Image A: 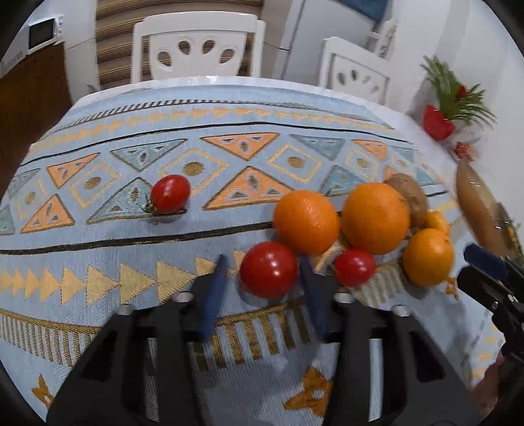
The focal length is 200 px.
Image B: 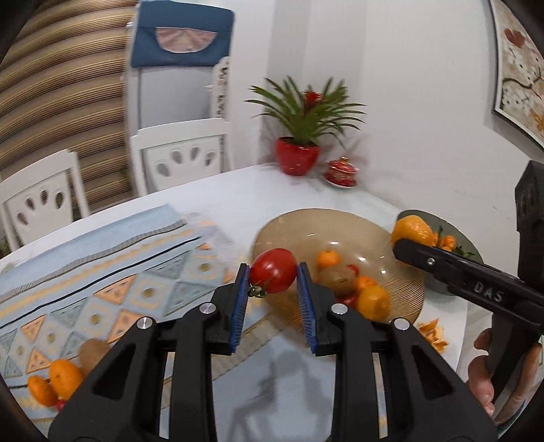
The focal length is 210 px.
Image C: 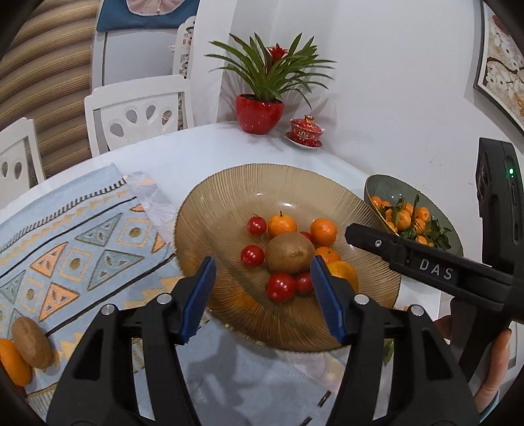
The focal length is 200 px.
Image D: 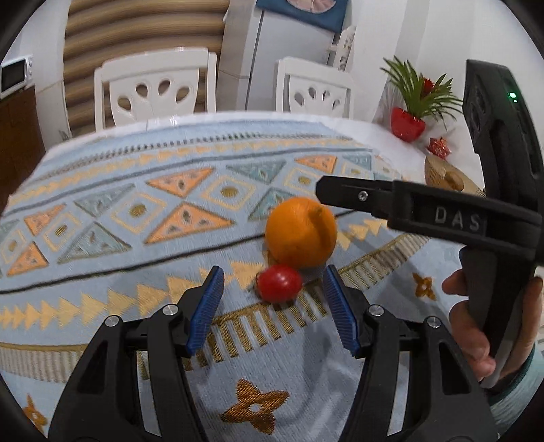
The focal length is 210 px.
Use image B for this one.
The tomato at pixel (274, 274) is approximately 2.6 cm in width.
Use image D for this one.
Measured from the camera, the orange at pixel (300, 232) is 14.6 cm away.
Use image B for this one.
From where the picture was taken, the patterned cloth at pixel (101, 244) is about 31.7 cm away.
